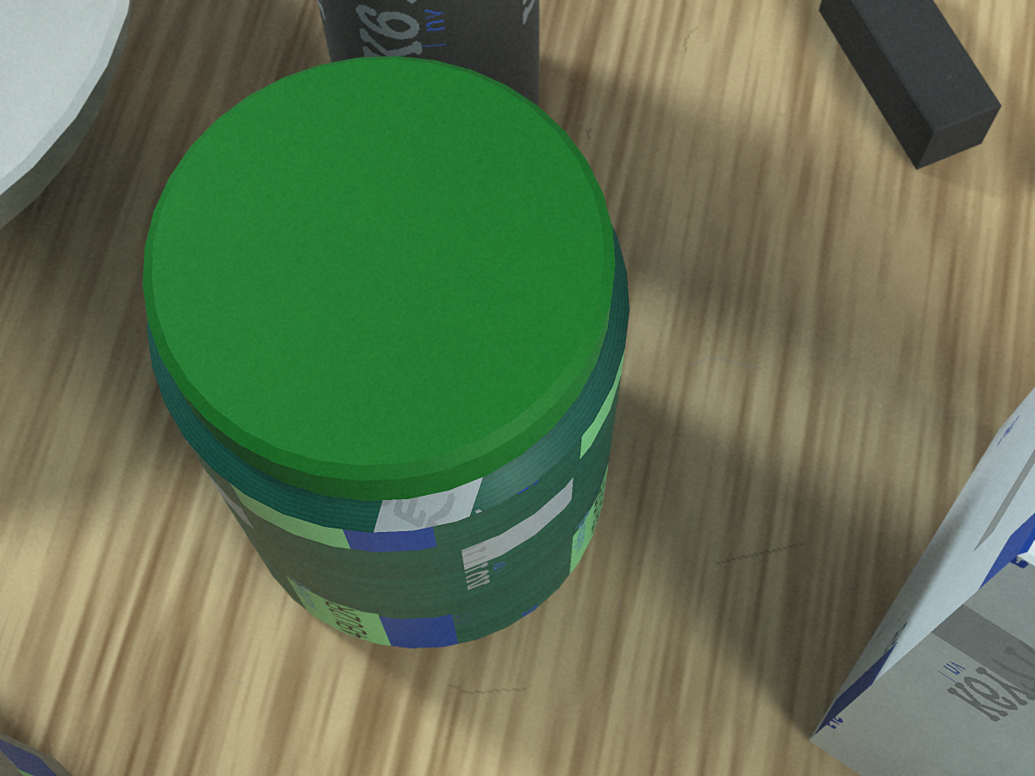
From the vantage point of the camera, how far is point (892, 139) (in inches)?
16.06

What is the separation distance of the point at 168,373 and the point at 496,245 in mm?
64

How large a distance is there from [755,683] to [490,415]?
0.453 ft

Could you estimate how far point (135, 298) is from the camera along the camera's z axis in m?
0.393

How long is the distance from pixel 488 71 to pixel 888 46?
4.44 inches

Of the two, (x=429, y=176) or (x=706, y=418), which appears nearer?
(x=429, y=176)

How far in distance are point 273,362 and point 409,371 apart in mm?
23

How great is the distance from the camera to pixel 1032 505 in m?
0.215

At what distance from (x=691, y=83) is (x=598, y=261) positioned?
0.564 feet

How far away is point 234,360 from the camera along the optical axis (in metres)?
0.252

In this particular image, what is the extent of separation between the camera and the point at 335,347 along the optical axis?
25.3 centimetres

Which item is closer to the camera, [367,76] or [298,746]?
[367,76]

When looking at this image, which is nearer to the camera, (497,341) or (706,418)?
(497,341)

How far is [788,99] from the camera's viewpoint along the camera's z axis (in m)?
0.413

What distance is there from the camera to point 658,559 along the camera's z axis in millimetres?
366

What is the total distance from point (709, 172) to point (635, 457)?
0.275 feet

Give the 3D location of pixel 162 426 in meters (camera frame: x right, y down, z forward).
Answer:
(-0.089, 0.010, 0.380)

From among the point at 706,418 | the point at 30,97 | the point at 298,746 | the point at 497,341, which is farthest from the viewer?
the point at 30,97

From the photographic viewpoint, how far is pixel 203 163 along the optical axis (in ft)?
0.874

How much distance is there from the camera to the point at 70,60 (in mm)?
402

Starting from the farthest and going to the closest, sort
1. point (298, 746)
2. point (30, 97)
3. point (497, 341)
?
point (30, 97) → point (298, 746) → point (497, 341)

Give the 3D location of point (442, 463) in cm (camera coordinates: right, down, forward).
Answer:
(-1.2, 1.2, 24.7)

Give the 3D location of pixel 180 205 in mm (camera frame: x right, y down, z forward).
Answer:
(-59, -32, 263)
